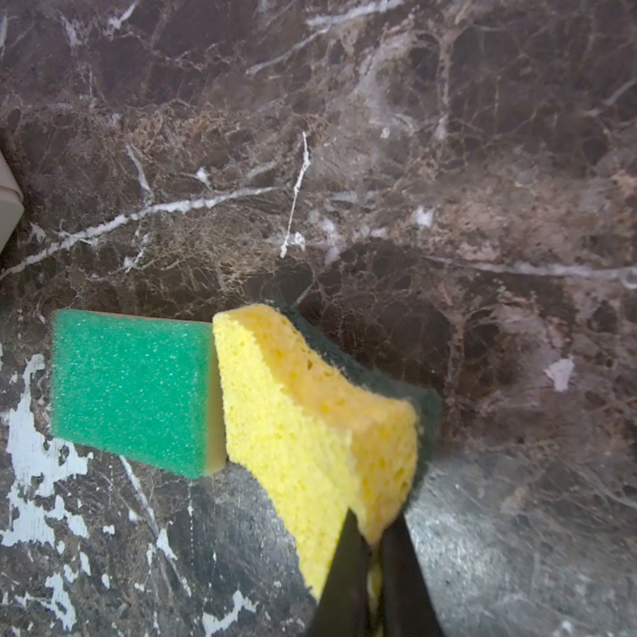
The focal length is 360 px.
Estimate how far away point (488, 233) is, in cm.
13.8
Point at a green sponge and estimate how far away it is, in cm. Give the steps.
Pixel: (128, 386)
Endpoints: (133, 460), (147, 317)
Size in the image = √((147 - 133)² + (460 - 317)²) = 144 px
Actual size ≈ 6.8 cm
Distance from the camera = focal length × actual size / size in the image = 360 × 6.8 / 144 = 17.0 cm
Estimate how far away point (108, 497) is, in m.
0.221
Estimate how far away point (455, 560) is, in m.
0.143
